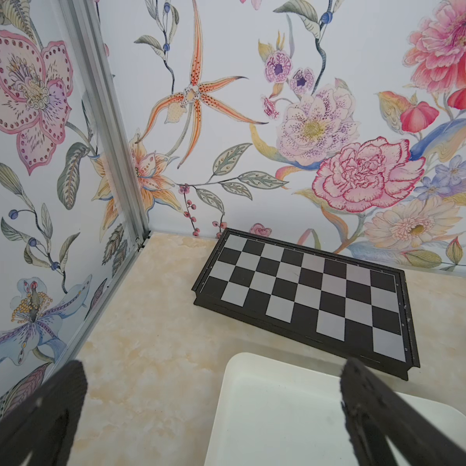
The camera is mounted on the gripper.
Would you say my fingertips are to the right of the black-and-grey chequered board at column 327, row 299?
No

To line the gripper up with the white tray at column 278, row 424 along the image's horizontal axis, should it move left or right?
right

If the black-and-grey chequered board at column 327, row 299 were slid to the white tray at column 278, row 424, which way would it move in the image, down or up?
down

